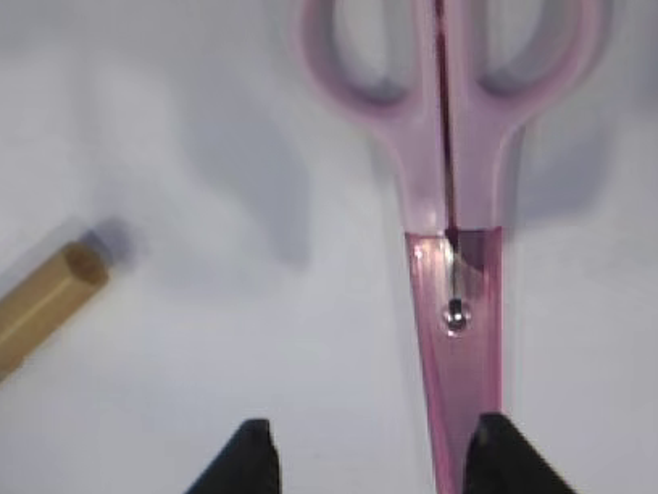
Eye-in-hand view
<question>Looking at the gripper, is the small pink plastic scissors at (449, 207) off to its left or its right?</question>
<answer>Right.</answer>
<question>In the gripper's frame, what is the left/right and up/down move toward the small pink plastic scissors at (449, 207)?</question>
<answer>17 millimetres right, 22 millimetres up.</answer>
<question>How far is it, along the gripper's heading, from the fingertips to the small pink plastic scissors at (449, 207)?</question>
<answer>Roughly 42 millimetres.</answer>
